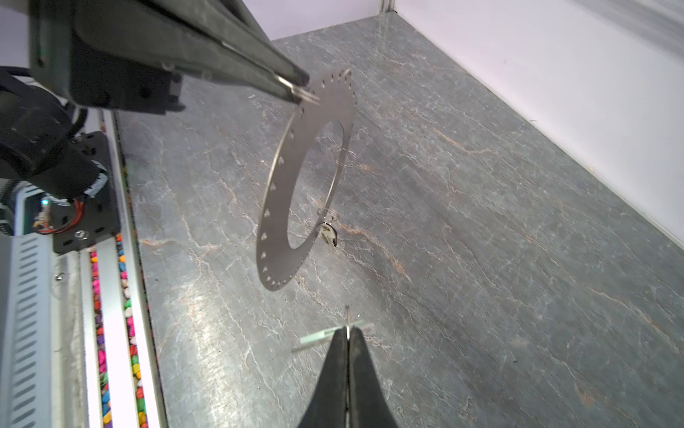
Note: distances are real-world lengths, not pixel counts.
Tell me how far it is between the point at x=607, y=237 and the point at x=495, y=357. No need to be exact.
The 3D distance between the point at x=607, y=237 and the point at x=495, y=357 comes to 27 cm.
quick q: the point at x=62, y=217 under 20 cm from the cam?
no
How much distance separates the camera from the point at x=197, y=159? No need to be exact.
In this image, the depth of the point at x=197, y=159 is roughly 40 cm.
